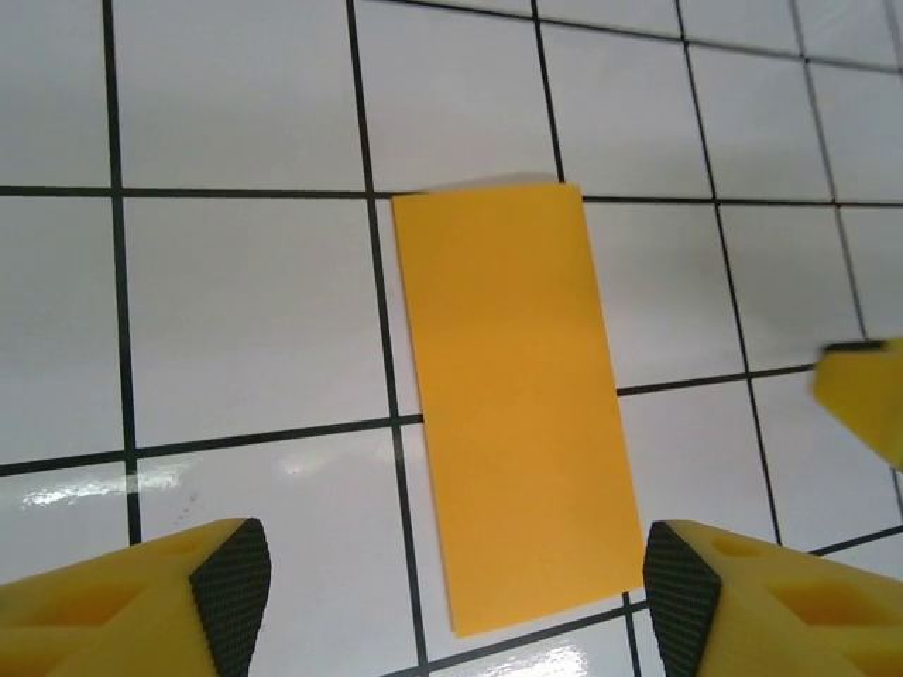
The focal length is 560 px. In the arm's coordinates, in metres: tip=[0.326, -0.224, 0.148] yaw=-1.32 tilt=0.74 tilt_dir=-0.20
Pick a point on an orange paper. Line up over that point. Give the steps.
Orange paper: pixel (541, 536)
Spot straight below the gripper: (327, 490)
Gap right in the image ≈ 0.095 m
Gap up in the image ≈ -0.023 m
Image right, in the arm's axes = (cos(yaw), sin(yaw)) = (cos(-1.32), sin(-1.32)) = (0.248, -0.969)
Image up, in the arm's axes = (-sin(yaw), cos(yaw)) = (0.969, 0.248)
Move = gap right × image right + gap up × image up = 0.095 × (0.248, -0.969) + (-0.023) × (0.969, 0.248) = (0.001, -0.098) m
Goal = tip + move = (0.326, -0.224) + (0.001, -0.098) = (0.327, -0.322) m
Distance to move = √(0.001² + (-0.098)²) = 0.098 m
Already lined up (within 0.02 m)? 0.098 ≥ 0.02, so no
